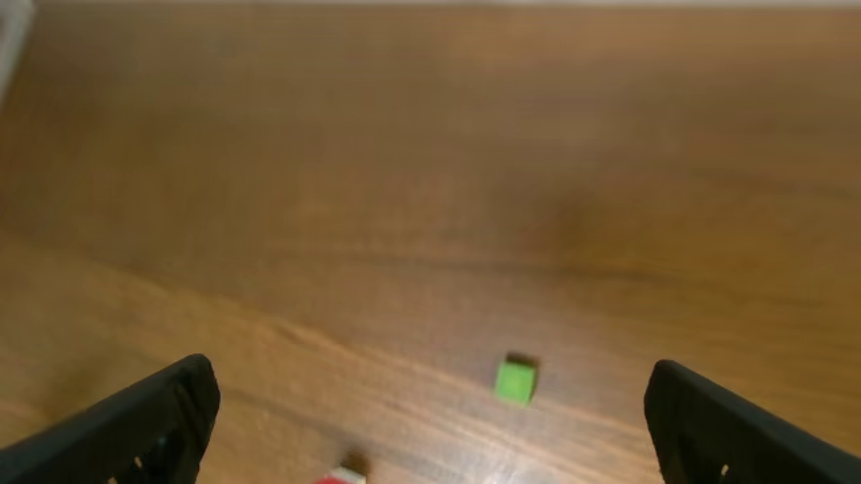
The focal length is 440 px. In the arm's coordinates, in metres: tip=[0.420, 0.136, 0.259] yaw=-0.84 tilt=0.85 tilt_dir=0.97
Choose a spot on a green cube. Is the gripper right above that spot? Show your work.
Green cube: at (513, 379)
Going straight down, the gripper lands at: (516, 390)
Offset right in the picture: about -0.003 m
Offset up in the picture: about 0.008 m
Picture right, in the arm's axes = (cos(yaw), sin(yaw)) = (cos(-0.84), sin(-0.84)) = (0.667, -0.745)
Picture up, in the arm's axes = (-sin(yaw), cos(yaw)) = (0.745, 0.667)
Move = offset right * picture right + offset up * picture up = -0.003 * (0.667, -0.745) + 0.008 * (0.745, 0.667) = (0.004, 0.008) m
Target = tip + move = (0.420, 0.136) + (0.004, 0.008) = (0.424, 0.144) m
Distance to move = sqrt(0.004^2 + 0.008^2) = 0.009 m
Lined up (within 0.02 m)? 0.009 < 0.02, so yes
